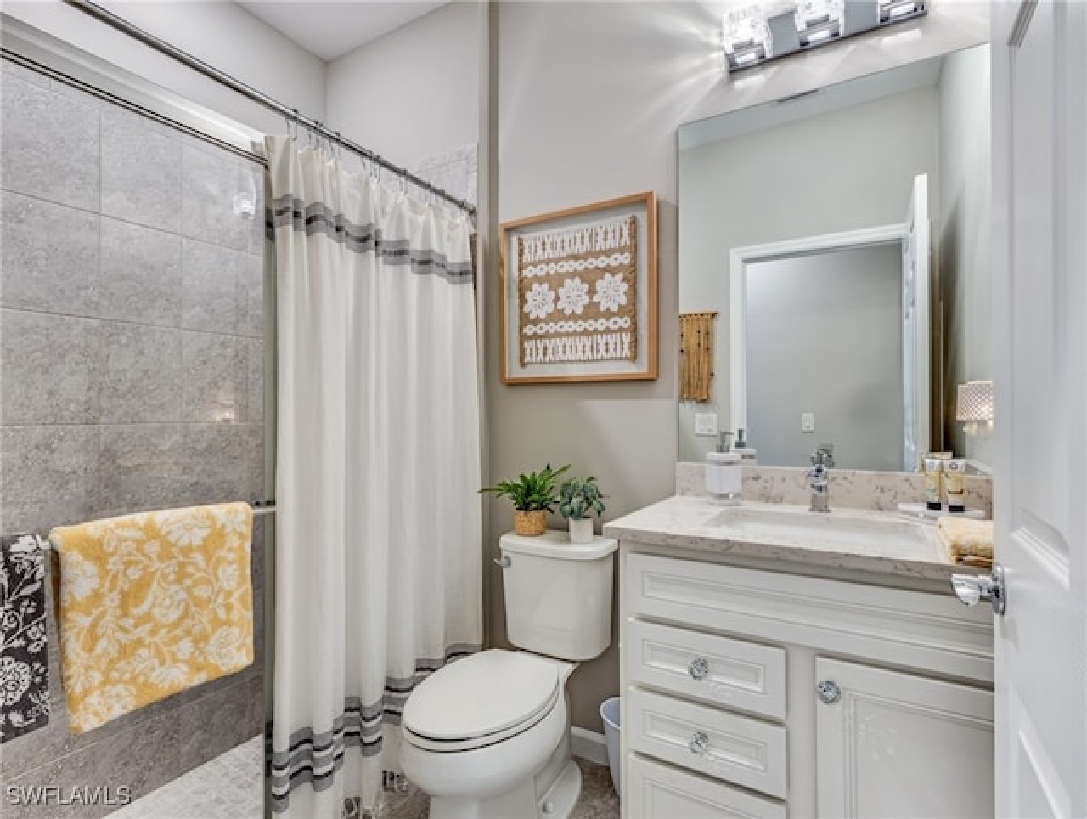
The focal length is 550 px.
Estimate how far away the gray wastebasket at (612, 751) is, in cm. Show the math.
Edge pixels: (614, 695), (617, 794)
Physical span: about 31.2 cm
Span in the image = sqrt((617 - 614)^2 + (794 - 695)^2) = 99 px
Distance from the camera = focal length * physical span / span in the image = 550 * 31.2 / 99 = 173.3 cm
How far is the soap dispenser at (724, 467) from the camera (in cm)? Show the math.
Edge pixels: (724, 431), (724, 503)
Physical span: about 21.6 cm
Span in the image = 503 - 431 = 72 px
Distance from the camera = focal length * physical span / span in the image = 550 * 21.6 / 72 = 165.0 cm
